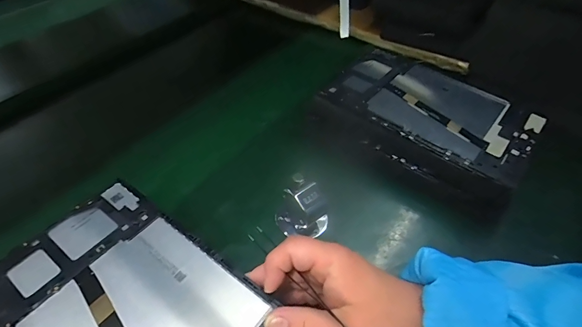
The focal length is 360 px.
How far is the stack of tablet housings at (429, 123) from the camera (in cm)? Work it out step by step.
Edge pixels: (319, 92), (520, 181)
True size ≈ 27.7 cm
Size in pixels = √((520 - 319)² + (181 - 92)²) = 220 px
Depth = focal length · true size / size in pixels = 360 · 27.7 / 220 = 45.3 cm
